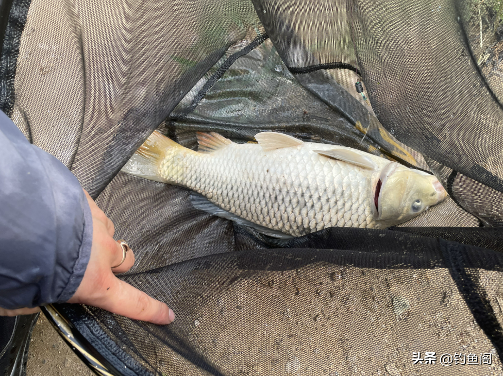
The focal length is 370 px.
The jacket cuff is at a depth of 328 mm.
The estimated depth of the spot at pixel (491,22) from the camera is 470 mm.
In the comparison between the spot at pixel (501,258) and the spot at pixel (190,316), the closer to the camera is the spot at pixel (501,258).
